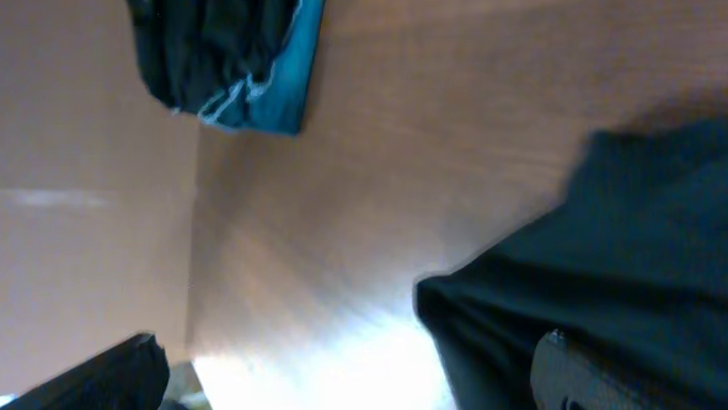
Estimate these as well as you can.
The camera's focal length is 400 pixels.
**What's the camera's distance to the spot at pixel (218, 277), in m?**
0.718

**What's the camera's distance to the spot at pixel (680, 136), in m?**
0.179

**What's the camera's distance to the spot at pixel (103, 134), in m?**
0.713

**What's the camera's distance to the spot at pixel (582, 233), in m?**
0.210

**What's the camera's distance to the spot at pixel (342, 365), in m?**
0.397

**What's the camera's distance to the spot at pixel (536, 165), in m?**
0.237

